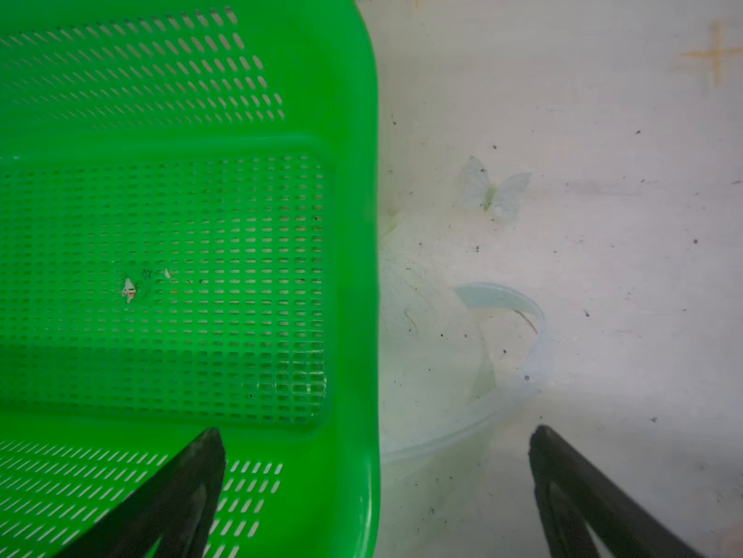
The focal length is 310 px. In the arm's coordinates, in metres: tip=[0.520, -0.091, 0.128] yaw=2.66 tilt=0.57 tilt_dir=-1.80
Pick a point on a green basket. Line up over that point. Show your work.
Green basket: at (162, 136)
Where the gripper would land: (383, 427)
Error right in the picture ≈ -0.164 m
Error up in the picture ≈ 0.147 m
Picture right, in the arm's axes = (cos(yaw), sin(yaw)) = (cos(2.66), sin(2.66)) = (-0.886, 0.463)
Picture up, in the arm's axes = (-sin(yaw), cos(yaw)) = (-0.463, -0.886)
Move = error right * picture right + error up * picture up = -0.164 * (-0.886, 0.463) + 0.147 * (-0.463, -0.886) = (0.077, -0.206) m
Goal = tip + move = (0.520, -0.091) + (0.077, -0.206) = (0.597, -0.297) m
Length of the move = sqrt(0.077^2 + (-0.206)^2) = 0.220 m
Already lined up (within 0.02 m)? 0.220 >= 0.02, so no
